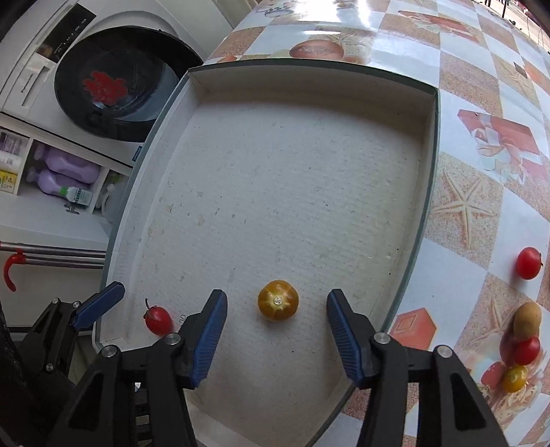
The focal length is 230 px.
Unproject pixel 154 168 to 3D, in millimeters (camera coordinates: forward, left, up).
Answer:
(181, 109, 51)

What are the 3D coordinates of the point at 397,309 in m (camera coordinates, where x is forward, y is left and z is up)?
(0.086, -0.055, -0.038)

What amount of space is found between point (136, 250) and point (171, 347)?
153 mm

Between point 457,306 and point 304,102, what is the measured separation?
176 millimetres

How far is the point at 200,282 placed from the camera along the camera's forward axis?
155 mm

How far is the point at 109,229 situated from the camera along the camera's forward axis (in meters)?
0.716

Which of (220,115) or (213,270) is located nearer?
(213,270)

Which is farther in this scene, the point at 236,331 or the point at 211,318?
the point at 236,331

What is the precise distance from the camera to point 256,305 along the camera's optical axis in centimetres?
13.8

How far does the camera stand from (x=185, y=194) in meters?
0.176

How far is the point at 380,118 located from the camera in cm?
13.3

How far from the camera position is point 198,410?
0.137 metres

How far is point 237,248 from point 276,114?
10.5 cm

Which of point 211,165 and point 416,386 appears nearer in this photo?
point 416,386

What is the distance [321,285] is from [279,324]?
0.036 metres

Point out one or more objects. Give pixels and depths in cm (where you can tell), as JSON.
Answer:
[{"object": "checked tablecloth", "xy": [476, 193]}, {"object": "yellow tomato", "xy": [278, 300], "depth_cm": 11.9}]

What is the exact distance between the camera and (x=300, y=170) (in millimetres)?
145

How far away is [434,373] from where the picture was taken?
5.2 centimetres
